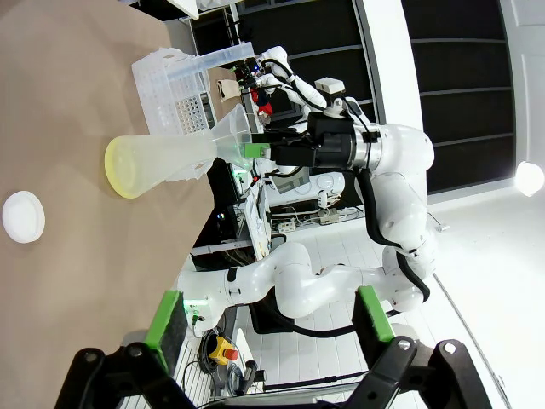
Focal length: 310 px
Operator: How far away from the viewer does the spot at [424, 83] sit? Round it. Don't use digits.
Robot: thirteen feet
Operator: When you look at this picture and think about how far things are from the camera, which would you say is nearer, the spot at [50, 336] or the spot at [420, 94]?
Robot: the spot at [50, 336]
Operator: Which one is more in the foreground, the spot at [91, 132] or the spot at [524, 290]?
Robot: the spot at [91, 132]
